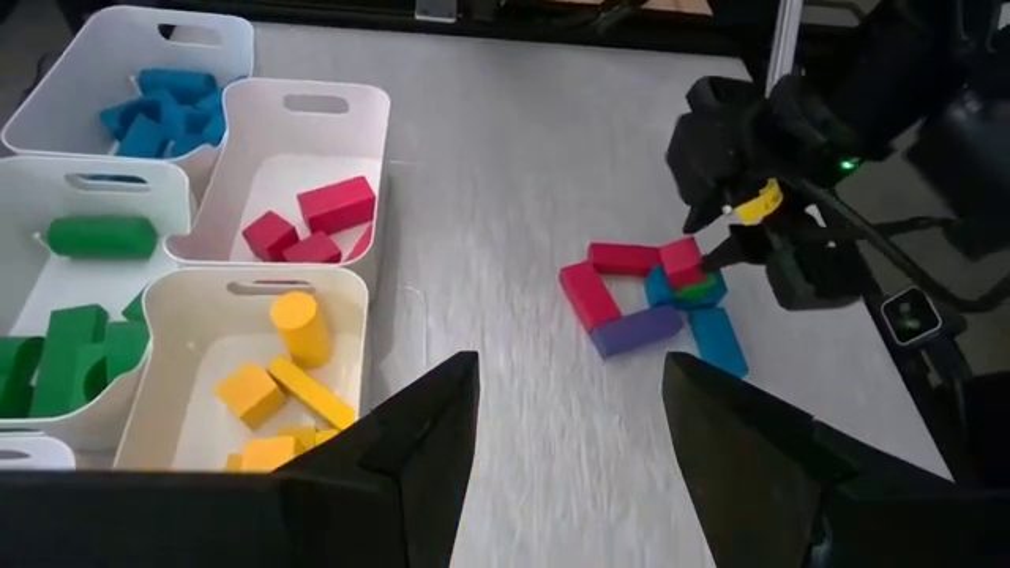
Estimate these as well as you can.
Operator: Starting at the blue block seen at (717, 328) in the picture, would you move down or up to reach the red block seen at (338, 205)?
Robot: up
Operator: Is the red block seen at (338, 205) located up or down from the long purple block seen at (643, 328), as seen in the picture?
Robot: up
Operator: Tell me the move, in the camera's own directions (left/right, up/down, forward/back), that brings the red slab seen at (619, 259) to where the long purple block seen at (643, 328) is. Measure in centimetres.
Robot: right 1.2 cm / down 5.9 cm / back 3.4 cm
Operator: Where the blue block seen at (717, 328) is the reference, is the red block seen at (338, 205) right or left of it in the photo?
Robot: left
